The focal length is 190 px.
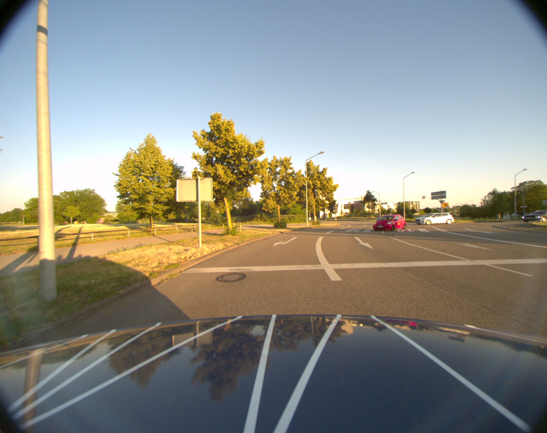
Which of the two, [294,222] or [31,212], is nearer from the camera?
[31,212]

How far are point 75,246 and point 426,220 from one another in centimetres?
3511

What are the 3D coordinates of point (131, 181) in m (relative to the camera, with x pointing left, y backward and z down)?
(12.19, -16.37, -3.18)

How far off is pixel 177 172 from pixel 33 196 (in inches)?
691

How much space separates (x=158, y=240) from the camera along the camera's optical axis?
555 inches

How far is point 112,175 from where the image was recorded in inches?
658

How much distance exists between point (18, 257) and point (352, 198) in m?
45.3

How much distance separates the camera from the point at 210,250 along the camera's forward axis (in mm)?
9385

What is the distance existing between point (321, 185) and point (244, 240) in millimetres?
20805

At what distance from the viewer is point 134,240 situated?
13.6 meters

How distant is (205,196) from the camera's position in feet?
29.8

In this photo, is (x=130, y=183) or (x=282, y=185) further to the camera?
(x=282, y=185)

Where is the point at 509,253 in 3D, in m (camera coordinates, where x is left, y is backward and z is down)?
(-8.24, -6.74, 1.23)

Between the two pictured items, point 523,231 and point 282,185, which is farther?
point 282,185

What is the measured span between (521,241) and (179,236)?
2137 cm

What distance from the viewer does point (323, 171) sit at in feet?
98.9

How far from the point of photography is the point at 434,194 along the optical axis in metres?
30.6

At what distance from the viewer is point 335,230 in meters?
19.8

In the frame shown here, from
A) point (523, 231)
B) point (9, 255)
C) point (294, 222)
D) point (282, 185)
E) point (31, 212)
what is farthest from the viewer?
point (294, 222)

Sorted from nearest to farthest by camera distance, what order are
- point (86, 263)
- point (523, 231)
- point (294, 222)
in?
point (86, 263) → point (523, 231) → point (294, 222)

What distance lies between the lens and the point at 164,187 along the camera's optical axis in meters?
16.7

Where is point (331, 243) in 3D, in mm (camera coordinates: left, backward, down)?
(-3143, -10677, 1379)

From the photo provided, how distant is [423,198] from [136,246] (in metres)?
56.9
